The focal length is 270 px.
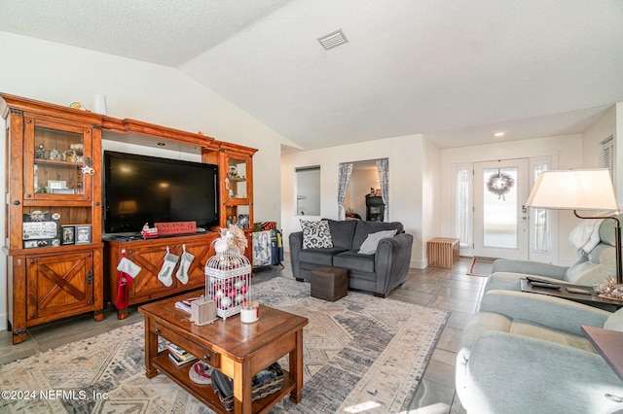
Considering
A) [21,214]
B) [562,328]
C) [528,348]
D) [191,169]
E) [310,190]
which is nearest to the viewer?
[528,348]

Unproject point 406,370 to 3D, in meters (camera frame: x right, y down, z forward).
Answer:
(0.67, 1.16, 1.91)

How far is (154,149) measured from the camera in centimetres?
373

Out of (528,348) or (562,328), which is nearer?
(528,348)

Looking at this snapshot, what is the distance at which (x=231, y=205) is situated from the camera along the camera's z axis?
425cm

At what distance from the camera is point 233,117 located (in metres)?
4.86

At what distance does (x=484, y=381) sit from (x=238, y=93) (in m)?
4.69

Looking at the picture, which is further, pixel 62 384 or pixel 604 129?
pixel 604 129

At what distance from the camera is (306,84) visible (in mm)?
3994

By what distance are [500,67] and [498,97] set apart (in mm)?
647

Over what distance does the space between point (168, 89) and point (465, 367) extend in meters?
4.62

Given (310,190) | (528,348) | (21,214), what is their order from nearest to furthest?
(528,348) → (21,214) → (310,190)

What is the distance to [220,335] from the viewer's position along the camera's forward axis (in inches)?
55.4

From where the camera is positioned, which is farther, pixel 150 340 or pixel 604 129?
pixel 604 129

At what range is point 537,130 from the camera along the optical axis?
187 inches

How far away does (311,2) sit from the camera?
8.86 feet

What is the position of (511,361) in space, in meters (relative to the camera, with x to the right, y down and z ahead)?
(0.79, 0.61, 1.07)

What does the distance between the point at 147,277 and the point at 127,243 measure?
0.46 meters

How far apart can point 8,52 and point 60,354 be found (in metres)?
2.96

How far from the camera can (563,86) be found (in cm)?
330

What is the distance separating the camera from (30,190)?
95.7 inches

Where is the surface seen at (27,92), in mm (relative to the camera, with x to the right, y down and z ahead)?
(-2955, -1191, 2801)

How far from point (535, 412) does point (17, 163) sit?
12.7 feet
